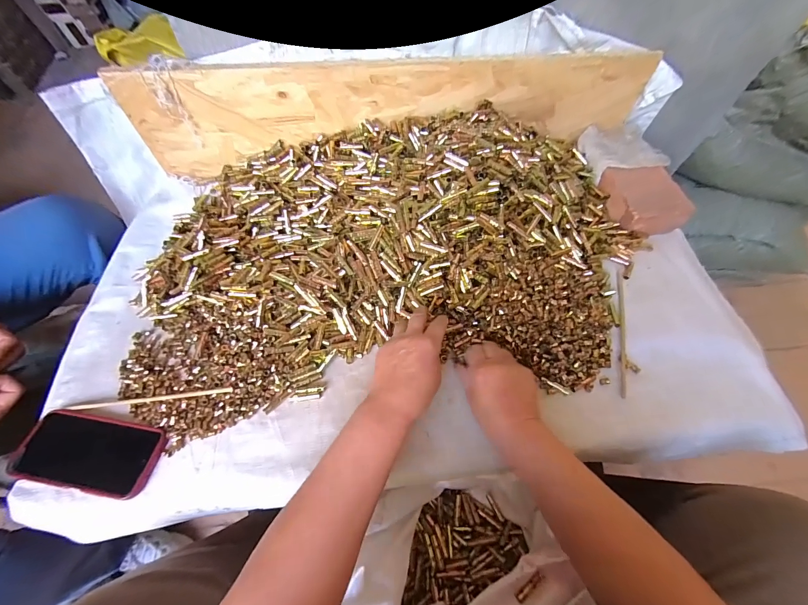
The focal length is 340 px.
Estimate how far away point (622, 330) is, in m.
0.501
